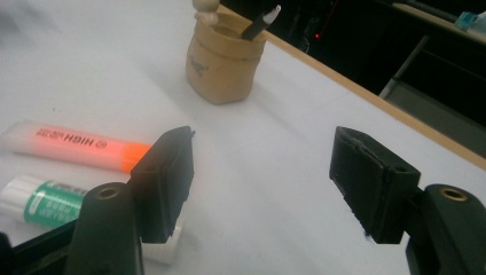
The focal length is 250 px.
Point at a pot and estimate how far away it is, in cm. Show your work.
Location: (224, 63)
Edge pixels: (188, 48), (257, 65)
Span in the image = √((257 - 188)² + (65 - 48)²) = 71 px
Actual span ≈ 7.7 cm
Distance = focal length · actual span / span in the image = 250 · 7.7 / 71 = 27.1 cm
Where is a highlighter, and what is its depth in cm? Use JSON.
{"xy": [73, 147], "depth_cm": 17.5}
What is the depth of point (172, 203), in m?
0.075
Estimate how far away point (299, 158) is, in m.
0.248
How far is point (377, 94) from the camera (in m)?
1.566
